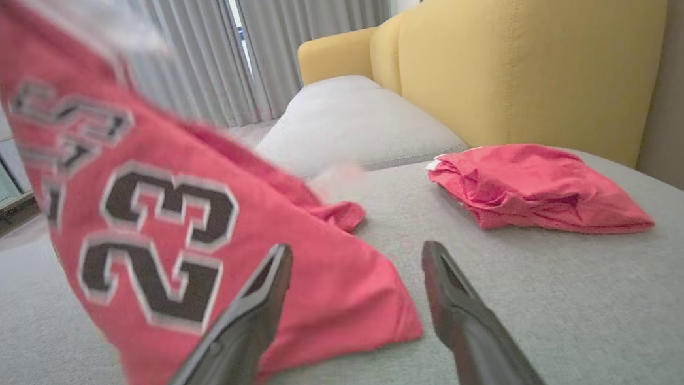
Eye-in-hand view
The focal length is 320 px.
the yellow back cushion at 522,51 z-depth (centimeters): 57
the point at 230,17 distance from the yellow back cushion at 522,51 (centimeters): 360
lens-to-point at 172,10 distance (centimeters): 346
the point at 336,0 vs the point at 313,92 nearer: point at 313,92
